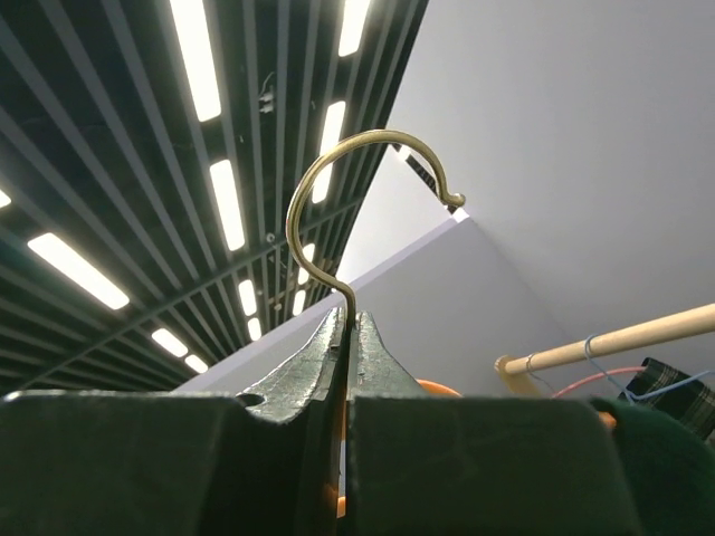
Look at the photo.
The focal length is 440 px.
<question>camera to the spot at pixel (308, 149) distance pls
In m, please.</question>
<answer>2.97 meters</answer>
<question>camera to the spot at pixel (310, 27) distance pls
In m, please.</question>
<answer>2.06 meters</answer>
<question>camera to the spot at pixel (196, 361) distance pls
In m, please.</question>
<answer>4.75 meters</answer>
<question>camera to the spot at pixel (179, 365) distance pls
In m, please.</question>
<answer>4.78 meters</answer>
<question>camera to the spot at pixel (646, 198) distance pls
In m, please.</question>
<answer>0.69 meters</answer>
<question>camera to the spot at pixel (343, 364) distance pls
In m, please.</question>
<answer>0.10 meters</answer>
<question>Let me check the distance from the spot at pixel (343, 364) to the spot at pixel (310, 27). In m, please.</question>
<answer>2.28 meters</answer>
